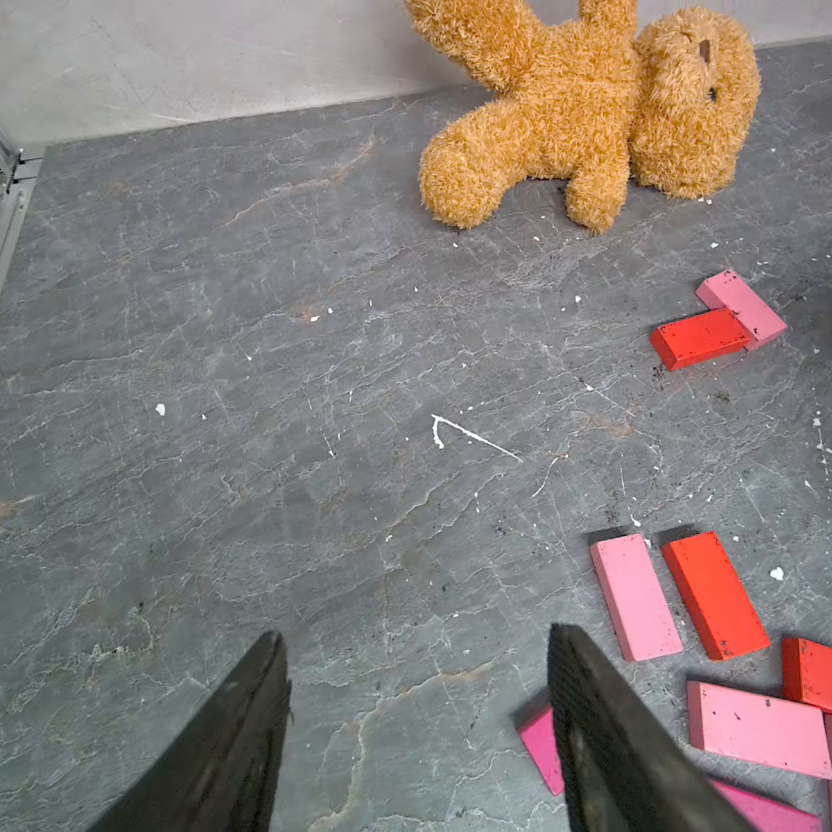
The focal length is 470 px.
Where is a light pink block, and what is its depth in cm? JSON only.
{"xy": [640, 613], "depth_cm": 25.3}
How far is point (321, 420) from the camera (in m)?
0.329
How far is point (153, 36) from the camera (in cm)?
45.7
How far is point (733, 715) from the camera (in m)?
0.230
